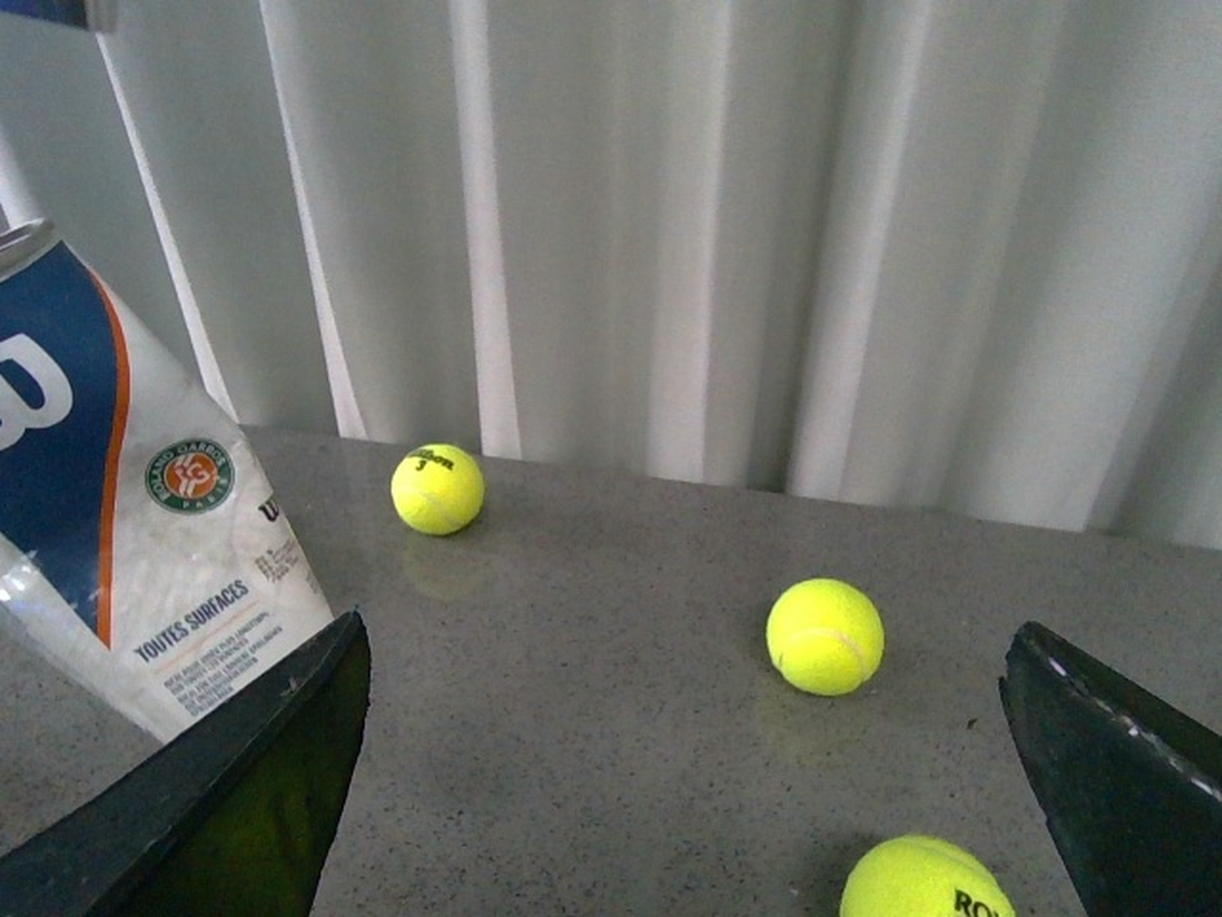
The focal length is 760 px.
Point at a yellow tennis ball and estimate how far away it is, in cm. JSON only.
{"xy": [825, 629], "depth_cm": 43.0}
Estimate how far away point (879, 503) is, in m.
0.653
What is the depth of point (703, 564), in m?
0.571
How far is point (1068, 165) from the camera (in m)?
0.504
